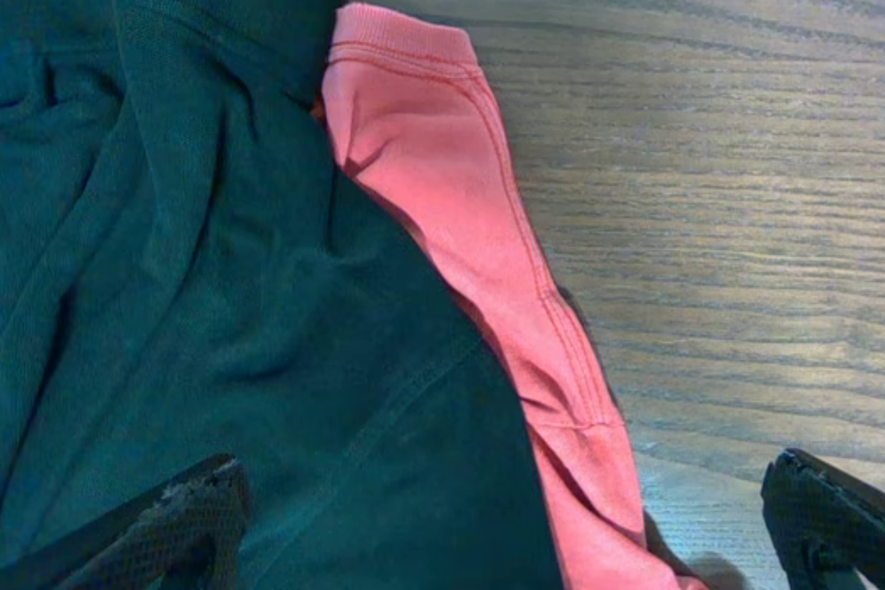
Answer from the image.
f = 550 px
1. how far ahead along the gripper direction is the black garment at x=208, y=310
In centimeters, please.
Approx. 12.4 cm.
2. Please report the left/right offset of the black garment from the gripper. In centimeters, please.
12.1 cm left or so.
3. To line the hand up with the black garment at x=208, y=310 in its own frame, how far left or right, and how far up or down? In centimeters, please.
You'd move 12.1 cm left and 3.4 cm down.
